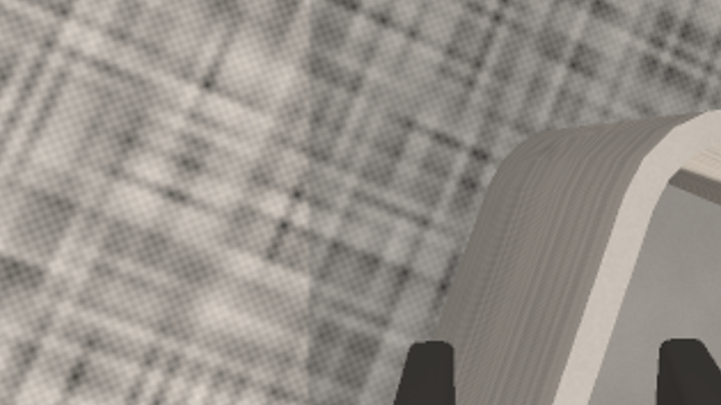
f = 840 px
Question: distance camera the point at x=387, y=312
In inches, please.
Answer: 7.2in

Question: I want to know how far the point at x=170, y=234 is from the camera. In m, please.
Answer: 0.177m

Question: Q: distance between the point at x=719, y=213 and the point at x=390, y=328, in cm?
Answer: 8.2cm

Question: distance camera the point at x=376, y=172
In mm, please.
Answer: 182mm

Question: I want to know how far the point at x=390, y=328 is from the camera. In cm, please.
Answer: 18.4cm

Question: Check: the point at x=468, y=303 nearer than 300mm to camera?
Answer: yes

